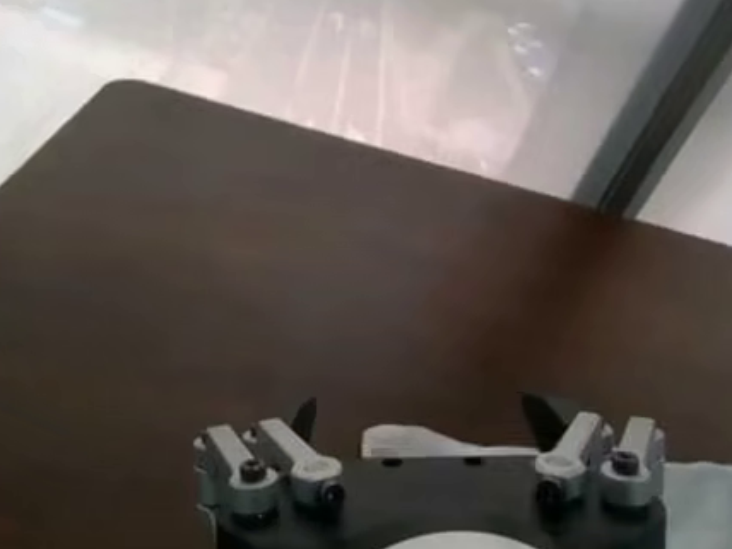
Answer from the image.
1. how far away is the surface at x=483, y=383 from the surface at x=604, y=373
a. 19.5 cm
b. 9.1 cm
b
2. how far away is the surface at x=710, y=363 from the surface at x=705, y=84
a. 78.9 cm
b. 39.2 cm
b
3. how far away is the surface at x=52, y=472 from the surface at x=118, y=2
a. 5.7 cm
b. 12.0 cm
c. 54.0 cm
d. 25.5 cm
c
